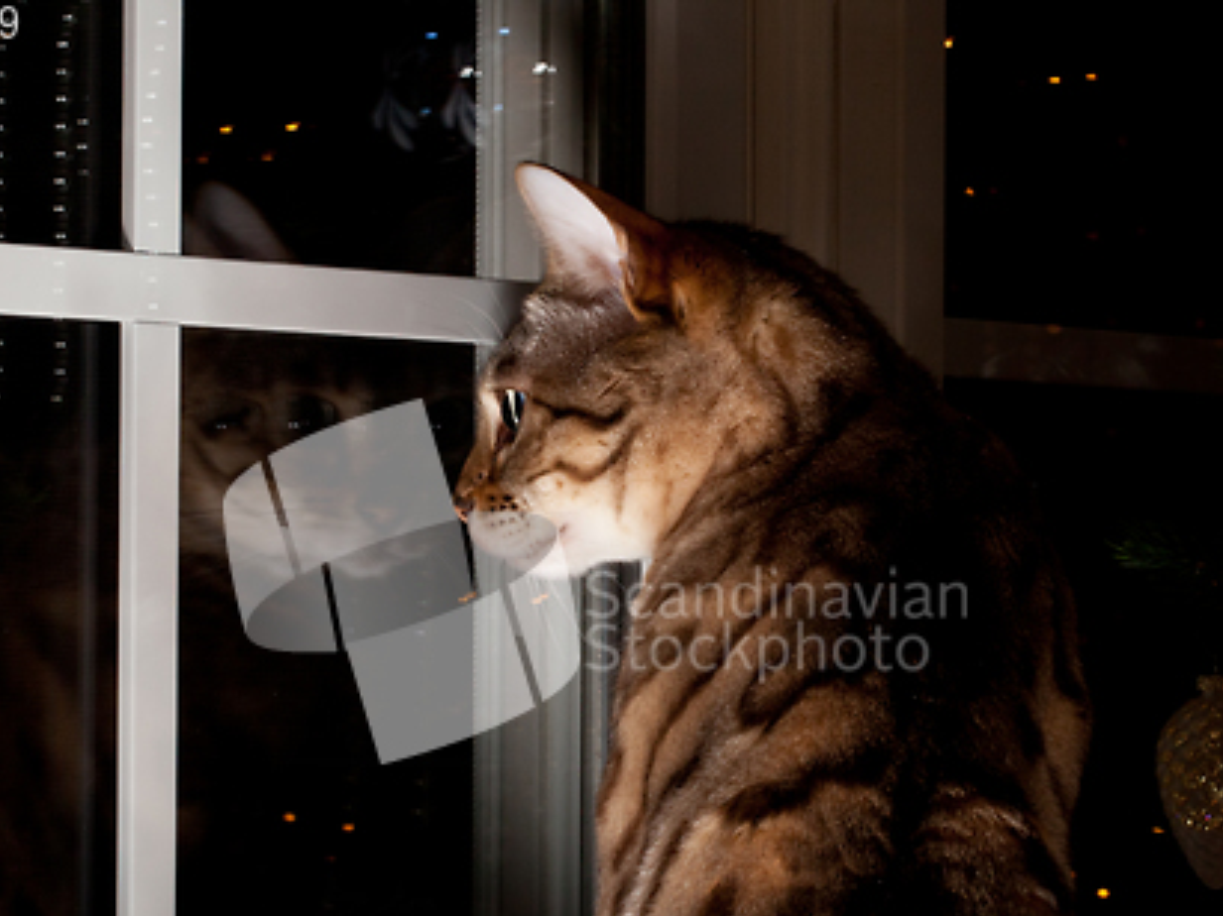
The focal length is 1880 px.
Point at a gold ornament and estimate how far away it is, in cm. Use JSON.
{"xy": [1212, 780], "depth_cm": 66.4}
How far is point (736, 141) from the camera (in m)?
0.76
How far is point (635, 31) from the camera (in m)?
0.77
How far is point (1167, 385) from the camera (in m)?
0.85
